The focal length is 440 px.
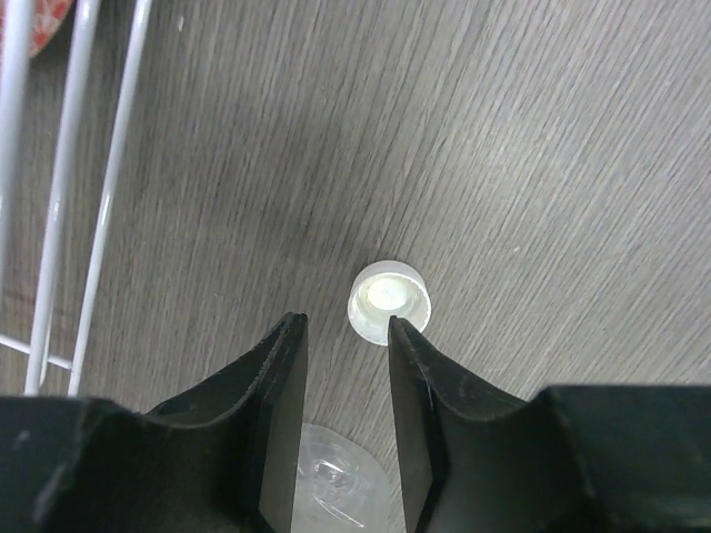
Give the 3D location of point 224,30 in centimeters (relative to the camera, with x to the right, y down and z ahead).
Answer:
(-4.2, -7.7, 13.9)

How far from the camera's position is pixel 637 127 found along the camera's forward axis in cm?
14.3

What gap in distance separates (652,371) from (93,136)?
0.781 feet

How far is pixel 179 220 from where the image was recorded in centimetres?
16.8

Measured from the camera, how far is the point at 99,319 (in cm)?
18.9

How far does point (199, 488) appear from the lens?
0.174ft

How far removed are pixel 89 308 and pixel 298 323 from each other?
8.5 cm

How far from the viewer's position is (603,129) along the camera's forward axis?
144 millimetres

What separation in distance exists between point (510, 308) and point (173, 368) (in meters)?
0.149

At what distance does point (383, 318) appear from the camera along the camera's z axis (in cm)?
17.1

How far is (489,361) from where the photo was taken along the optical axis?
0.607ft

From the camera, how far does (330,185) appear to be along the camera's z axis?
15.8 cm

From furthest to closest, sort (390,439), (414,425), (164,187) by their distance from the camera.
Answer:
(390,439)
(164,187)
(414,425)

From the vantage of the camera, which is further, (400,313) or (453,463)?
(400,313)

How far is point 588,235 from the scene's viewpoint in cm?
16.0

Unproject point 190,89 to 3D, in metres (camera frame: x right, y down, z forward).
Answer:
(-0.057, -0.061, 0.148)

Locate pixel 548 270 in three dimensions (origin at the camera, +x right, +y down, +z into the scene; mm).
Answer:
(73, 1, 166)

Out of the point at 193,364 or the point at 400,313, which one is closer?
the point at 400,313

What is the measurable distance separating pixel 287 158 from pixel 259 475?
111mm

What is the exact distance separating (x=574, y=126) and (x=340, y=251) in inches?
3.63

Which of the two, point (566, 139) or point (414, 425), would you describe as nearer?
point (414, 425)

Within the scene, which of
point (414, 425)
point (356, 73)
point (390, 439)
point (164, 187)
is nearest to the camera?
point (414, 425)

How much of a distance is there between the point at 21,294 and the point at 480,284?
18.7 centimetres
